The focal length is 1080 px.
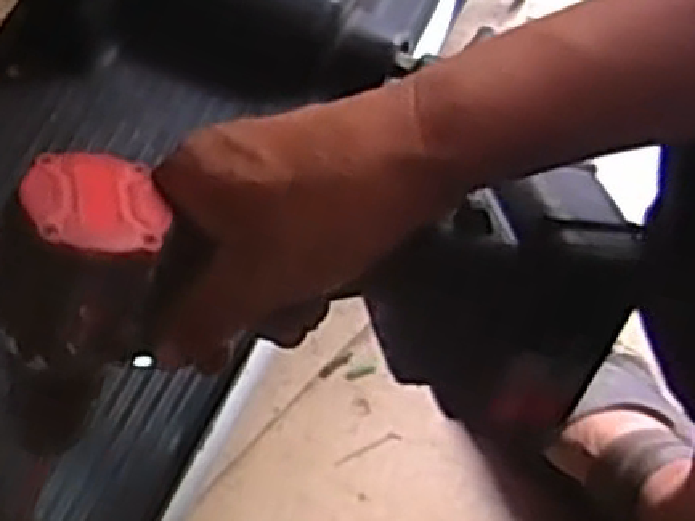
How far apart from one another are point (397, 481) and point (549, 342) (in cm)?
40.8

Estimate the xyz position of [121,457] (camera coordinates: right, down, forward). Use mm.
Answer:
(-112, 98, 530)

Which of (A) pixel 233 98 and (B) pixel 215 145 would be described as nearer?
(B) pixel 215 145

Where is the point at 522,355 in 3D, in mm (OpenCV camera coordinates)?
(68, 37, 447)

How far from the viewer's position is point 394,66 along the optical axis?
1.984 feet

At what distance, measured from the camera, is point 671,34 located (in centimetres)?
35.6

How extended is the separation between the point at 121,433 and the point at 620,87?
11.72 inches

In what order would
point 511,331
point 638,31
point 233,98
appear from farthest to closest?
point 233,98 → point 511,331 → point 638,31

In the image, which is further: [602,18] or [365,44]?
[365,44]

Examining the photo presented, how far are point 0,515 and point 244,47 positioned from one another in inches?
11.00

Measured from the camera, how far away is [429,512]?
0.82 m

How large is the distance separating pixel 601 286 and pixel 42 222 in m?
0.22

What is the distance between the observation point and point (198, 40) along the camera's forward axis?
23.15 inches

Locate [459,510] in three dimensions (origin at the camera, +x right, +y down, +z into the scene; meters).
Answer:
(0.080, 0.183, 0.823)

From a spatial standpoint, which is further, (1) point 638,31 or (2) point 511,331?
(2) point 511,331

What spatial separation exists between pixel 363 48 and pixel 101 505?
0.28m

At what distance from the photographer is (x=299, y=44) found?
1.937 ft

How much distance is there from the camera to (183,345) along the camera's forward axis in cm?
42.1

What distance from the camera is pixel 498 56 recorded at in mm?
367

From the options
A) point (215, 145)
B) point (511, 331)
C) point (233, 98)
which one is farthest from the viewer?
point (233, 98)

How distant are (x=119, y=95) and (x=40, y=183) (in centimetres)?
21.7

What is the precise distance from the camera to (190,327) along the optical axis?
41.6cm

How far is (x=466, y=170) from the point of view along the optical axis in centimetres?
37.9
